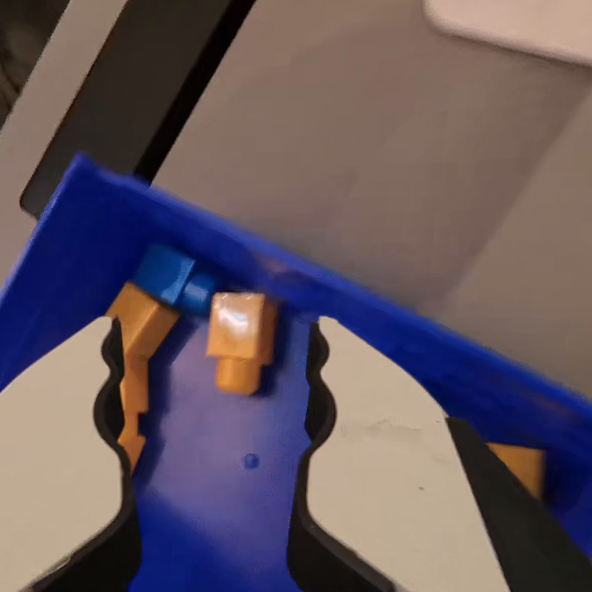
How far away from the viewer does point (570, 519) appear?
0.677 feet

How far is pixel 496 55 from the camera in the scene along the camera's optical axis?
1.047ft

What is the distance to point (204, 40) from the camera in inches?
14.84

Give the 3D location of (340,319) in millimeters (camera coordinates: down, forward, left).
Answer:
(14, 243, -19)

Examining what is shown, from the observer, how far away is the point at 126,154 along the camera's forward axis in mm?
369

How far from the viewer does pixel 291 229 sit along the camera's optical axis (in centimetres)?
32.1

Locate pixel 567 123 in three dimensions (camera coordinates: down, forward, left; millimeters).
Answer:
(-88, 299, -139)

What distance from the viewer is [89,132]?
1.263 ft

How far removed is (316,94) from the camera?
34.2 cm

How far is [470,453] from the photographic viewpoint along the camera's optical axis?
3.39 inches

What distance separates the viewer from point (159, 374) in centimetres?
31.4

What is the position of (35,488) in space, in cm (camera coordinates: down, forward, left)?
(3.1, 6.6, 4.2)
